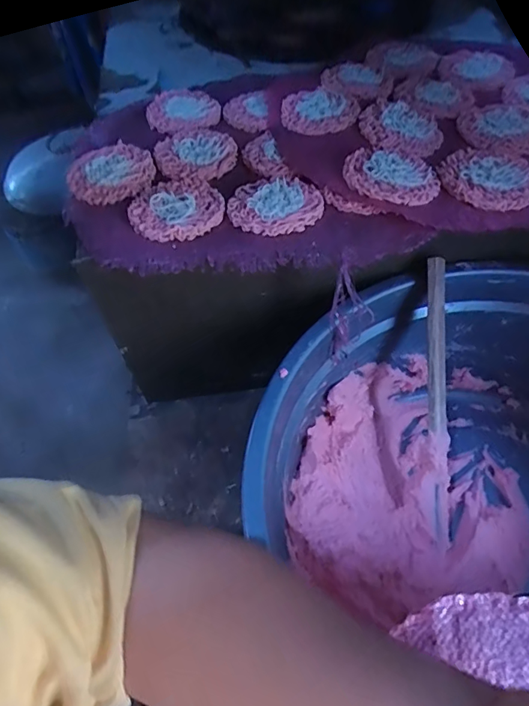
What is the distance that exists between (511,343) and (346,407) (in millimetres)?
188

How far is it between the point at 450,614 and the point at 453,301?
28.2 centimetres

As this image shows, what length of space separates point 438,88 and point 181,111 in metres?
0.27

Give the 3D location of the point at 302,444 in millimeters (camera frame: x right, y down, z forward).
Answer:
(34, 83, 431)

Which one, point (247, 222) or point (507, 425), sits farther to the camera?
point (507, 425)

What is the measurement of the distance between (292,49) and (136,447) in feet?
1.75

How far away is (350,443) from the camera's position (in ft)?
1.46

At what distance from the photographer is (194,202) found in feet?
1.32

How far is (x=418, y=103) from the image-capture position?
0.47 metres

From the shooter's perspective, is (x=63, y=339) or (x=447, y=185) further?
(x=63, y=339)

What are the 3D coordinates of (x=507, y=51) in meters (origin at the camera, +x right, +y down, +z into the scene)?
(0.272, -0.337, 0.523)

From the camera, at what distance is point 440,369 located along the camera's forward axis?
0.42 meters

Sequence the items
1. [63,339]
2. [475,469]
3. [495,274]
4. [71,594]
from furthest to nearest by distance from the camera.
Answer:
1. [63,339]
2. [475,469]
3. [495,274]
4. [71,594]

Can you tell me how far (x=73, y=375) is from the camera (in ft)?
5.23

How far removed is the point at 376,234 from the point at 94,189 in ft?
0.82

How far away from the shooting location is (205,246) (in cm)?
38.3

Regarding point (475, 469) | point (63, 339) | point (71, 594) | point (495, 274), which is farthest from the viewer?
point (63, 339)

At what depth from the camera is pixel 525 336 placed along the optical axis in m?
0.47

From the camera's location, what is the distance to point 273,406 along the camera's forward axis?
14.58 inches

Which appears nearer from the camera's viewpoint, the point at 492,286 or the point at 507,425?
the point at 492,286

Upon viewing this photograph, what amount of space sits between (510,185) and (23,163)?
1407mm

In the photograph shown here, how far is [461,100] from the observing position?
18.74 inches

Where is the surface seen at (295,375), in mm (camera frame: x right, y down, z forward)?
(26, 18, 391)
